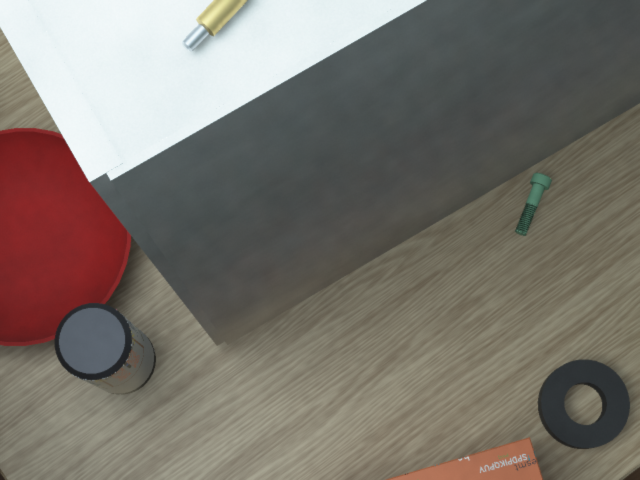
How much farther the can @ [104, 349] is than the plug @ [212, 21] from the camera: 41.2 centimeters.
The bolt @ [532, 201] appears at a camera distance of 108.6 centimeters.
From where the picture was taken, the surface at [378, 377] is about 107.4 centimeters away.
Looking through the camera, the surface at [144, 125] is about 53.7 centimeters away.
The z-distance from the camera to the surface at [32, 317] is 107.5 centimeters.
